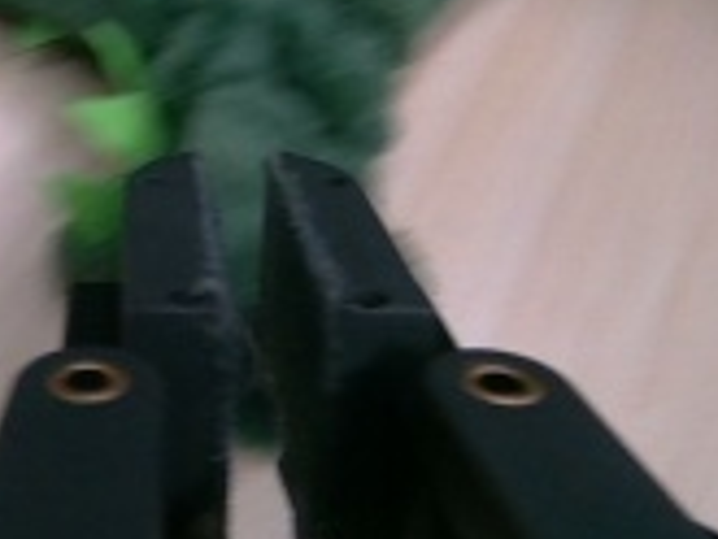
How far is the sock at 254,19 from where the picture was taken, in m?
Its depth is about 0.176 metres.
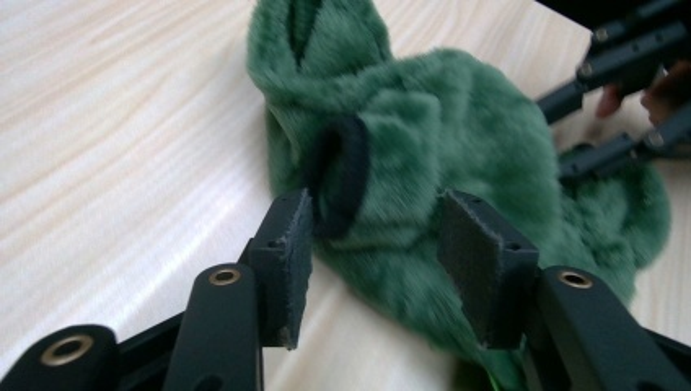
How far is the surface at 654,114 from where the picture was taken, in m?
Its depth is about 0.230 metres.
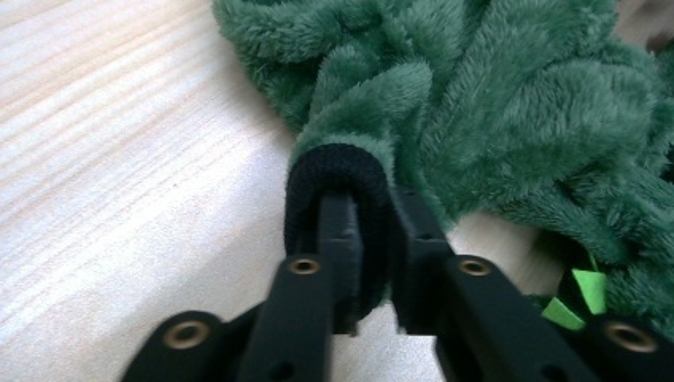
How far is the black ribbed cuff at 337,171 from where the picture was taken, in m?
Its depth is about 0.084 metres.
